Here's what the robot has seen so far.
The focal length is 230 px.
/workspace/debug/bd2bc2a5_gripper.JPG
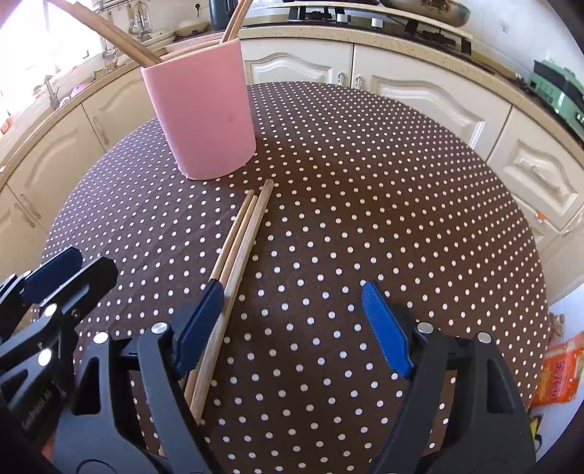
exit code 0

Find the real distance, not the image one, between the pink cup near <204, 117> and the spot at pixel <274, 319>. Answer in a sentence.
The distance separating the pink cup near <204, 117> and the spot at pixel <274, 319> is roughly 142 millimetres.
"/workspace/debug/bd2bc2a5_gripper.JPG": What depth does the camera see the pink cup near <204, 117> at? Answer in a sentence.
Seen from the camera, the pink cup near <204, 117> lies at a depth of 140 millimetres.
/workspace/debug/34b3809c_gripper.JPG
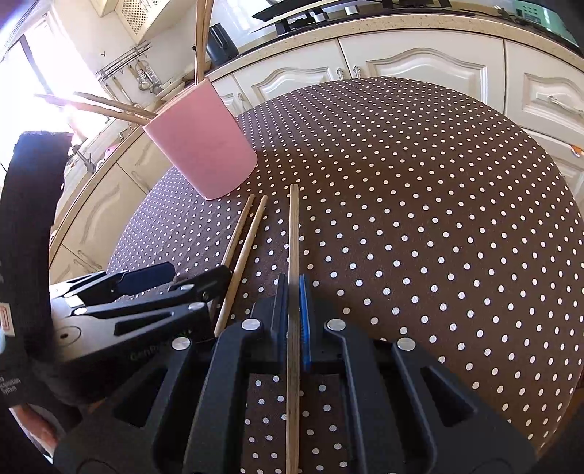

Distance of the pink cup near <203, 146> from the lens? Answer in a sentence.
The estimated depth of the pink cup near <203, 146> from the camera is 187 millimetres.
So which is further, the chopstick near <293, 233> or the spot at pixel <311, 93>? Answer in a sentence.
Between the chopstick near <293, 233> and the spot at pixel <311, 93>, the more distant from the lens is the spot at pixel <311, 93>.
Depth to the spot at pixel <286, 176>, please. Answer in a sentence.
In camera coordinates, the spot at pixel <286, 176> has a depth of 205 millimetres.
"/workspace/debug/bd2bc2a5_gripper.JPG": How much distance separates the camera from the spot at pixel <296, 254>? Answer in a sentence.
The camera is separated from the spot at pixel <296, 254> by 141 millimetres.
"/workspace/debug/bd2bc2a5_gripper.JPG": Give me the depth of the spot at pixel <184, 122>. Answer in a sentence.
The estimated depth of the spot at pixel <184, 122> from the camera is 138 millimetres.
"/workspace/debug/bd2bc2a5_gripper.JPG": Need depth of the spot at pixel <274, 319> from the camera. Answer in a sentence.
Seen from the camera, the spot at pixel <274, 319> lies at a depth of 117 millimetres.
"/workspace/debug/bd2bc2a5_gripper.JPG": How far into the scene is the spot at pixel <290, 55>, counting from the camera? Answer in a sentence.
Seen from the camera, the spot at pixel <290, 55> lies at a depth of 496 millimetres.
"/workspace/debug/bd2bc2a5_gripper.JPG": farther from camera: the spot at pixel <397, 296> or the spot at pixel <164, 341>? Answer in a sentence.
Measured from the camera, the farther of the spot at pixel <397, 296> and the spot at pixel <164, 341> is the spot at pixel <397, 296>.
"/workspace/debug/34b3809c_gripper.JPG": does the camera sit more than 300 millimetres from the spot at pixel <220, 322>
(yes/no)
No.
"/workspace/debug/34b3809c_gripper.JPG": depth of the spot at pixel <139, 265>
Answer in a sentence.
The spot at pixel <139, 265> has a depth from the camera of 226 millimetres.
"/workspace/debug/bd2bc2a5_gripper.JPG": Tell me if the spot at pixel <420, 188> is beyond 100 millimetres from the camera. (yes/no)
Yes.
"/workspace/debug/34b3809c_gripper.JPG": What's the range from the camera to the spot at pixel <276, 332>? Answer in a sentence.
The z-distance from the camera to the spot at pixel <276, 332> is 74 millimetres.
